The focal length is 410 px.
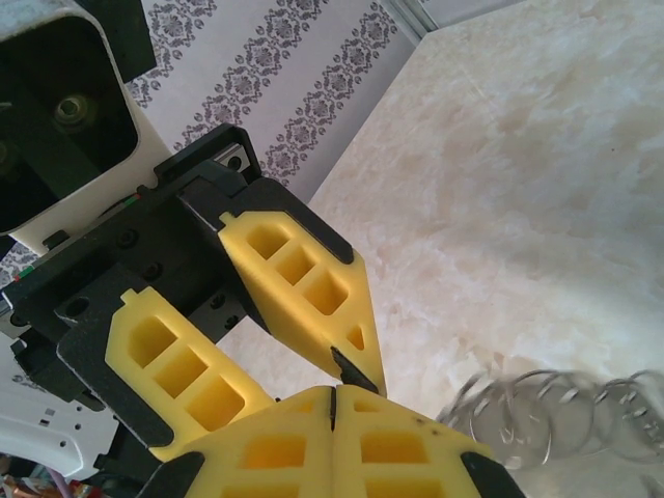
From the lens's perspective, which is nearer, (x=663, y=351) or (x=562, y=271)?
(x=663, y=351)

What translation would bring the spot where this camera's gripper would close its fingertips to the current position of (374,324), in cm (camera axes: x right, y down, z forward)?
(1.1, -1.6, 1.8)

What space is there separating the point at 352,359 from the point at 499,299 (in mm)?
265

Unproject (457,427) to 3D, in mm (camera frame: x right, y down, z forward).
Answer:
(93, 131, 303)

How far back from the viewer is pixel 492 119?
466 mm

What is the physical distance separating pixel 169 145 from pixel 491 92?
0.50m

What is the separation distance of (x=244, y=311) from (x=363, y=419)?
105 mm

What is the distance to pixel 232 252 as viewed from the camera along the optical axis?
11.9 centimetres

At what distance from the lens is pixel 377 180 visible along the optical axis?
597 millimetres

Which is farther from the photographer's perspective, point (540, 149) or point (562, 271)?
point (540, 149)

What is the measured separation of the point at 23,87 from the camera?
8.1 centimetres

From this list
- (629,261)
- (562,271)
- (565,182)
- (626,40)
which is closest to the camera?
(629,261)

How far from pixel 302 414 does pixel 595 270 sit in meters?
0.28

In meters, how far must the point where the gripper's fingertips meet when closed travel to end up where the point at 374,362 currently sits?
0.02

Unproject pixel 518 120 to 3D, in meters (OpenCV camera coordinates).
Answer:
(0.198, -0.141, 0.431)

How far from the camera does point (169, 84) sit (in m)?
0.65

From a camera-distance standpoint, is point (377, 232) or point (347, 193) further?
point (347, 193)

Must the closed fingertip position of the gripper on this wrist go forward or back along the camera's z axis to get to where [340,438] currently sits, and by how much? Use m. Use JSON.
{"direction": "back", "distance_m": 0.026}

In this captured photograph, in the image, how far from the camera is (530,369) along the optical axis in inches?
11.23

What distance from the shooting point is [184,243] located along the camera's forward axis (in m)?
0.14

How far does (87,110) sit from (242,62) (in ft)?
2.18

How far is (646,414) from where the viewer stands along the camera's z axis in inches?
8.79

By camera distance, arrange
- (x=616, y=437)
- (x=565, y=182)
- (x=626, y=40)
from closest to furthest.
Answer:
(x=616, y=437), (x=565, y=182), (x=626, y=40)

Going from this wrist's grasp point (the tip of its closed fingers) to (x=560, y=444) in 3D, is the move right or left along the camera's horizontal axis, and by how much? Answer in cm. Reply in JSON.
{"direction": "right", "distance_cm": 13.9}

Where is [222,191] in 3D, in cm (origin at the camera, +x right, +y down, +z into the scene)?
(-3.4, -1.9, 12.8)

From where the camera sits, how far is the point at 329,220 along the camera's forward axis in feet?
2.12

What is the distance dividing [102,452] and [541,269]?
44.5 cm
